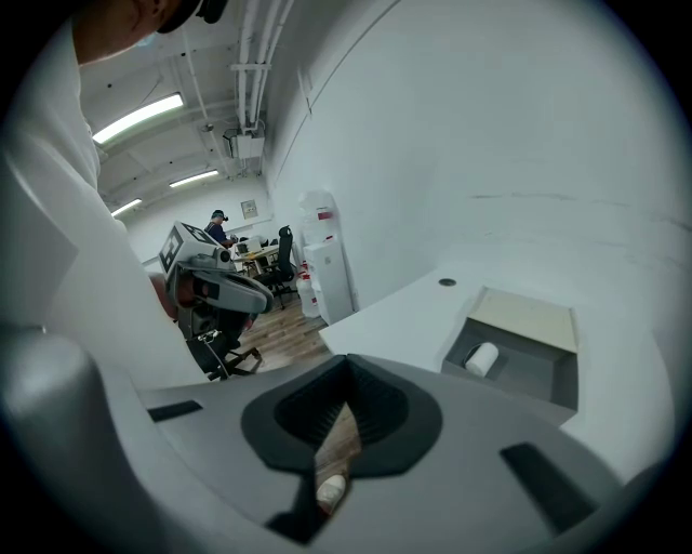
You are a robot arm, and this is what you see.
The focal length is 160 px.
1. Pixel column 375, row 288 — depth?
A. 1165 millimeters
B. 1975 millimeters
A.
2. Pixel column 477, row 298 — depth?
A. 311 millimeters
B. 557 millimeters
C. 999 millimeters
A.
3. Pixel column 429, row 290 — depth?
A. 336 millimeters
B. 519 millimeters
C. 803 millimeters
B.
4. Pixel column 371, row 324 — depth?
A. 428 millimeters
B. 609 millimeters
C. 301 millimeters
A.
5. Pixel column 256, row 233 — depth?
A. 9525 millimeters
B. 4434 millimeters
B.
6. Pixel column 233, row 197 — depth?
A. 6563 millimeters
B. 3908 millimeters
B.
